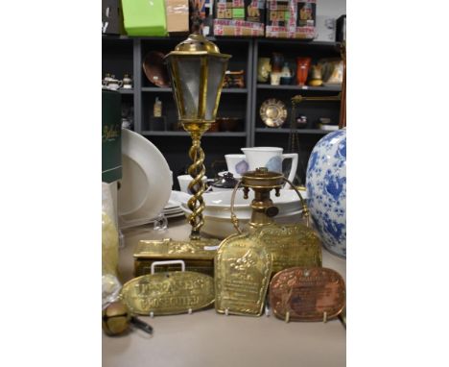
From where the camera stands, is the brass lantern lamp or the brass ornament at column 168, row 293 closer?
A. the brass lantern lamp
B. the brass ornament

B. the brass ornament

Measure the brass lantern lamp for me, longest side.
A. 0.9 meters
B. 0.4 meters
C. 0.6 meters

B. 0.4 meters

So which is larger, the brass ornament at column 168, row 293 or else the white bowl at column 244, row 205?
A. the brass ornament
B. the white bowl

B. the white bowl

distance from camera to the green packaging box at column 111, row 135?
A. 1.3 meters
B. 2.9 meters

A. 1.3 meters

